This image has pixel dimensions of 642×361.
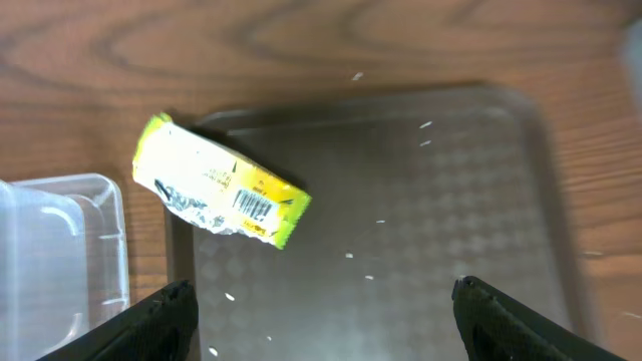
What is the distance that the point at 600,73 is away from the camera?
0.29 meters

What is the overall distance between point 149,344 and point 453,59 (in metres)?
0.30

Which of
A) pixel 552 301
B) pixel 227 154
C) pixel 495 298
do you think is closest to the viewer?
pixel 495 298

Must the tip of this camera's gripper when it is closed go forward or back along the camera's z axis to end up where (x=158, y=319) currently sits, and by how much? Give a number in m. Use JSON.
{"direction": "back", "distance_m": 0.017}

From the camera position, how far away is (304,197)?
0.24 m

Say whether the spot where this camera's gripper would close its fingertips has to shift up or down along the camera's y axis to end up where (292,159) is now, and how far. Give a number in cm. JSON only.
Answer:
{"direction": "up", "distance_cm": 5.0}

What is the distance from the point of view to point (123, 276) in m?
0.23

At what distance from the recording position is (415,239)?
252 mm

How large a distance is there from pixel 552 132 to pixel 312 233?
22.3 cm

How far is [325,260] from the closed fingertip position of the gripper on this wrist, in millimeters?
152

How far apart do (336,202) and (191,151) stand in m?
0.11

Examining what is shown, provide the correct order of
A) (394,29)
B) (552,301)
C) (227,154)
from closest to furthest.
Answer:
1. (227,154)
2. (552,301)
3. (394,29)

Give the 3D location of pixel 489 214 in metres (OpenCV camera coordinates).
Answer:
(0.132, 0.026, 0.259)

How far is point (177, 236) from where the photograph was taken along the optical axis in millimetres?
241

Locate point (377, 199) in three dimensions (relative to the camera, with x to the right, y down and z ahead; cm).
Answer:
(4.2, 1.4, 25.6)

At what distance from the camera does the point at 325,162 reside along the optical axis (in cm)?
25.9

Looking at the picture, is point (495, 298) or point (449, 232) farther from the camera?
point (449, 232)

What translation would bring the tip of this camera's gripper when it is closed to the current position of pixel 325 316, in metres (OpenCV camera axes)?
(0.002, 0.065, 0.142)

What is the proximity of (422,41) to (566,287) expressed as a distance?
234mm

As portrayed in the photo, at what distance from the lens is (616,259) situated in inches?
10.31

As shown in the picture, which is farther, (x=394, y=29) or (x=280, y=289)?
(x=394, y=29)

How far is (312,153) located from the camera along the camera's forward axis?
26.0 centimetres

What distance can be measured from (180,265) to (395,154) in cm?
18.5

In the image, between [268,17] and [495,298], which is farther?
[268,17]

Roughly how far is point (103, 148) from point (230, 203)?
11.9cm

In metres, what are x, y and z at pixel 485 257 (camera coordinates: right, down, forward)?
(0.126, 0.059, 0.253)

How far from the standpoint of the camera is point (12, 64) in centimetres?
26.2
